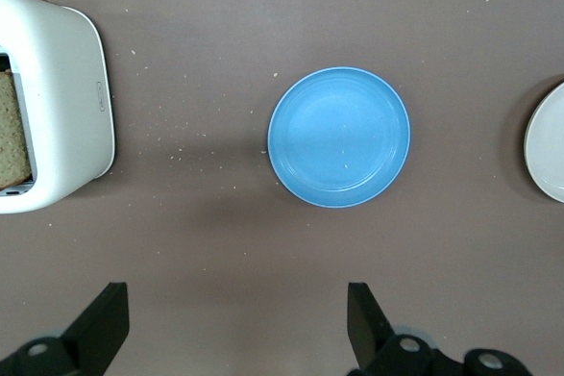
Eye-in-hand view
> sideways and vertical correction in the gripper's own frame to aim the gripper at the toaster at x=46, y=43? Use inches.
Left: 8.0in, then up: 5.8in.
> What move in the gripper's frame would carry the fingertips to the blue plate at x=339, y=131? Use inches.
Right: 4.7in, then up: 2.2in, then forward: 14.7in.
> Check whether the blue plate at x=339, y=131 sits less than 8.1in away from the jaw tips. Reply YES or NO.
NO.
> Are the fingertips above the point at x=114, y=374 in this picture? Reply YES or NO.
YES.
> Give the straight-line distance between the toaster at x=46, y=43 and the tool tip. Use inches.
About 13.0in.
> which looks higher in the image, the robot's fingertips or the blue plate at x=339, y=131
The blue plate at x=339, y=131.
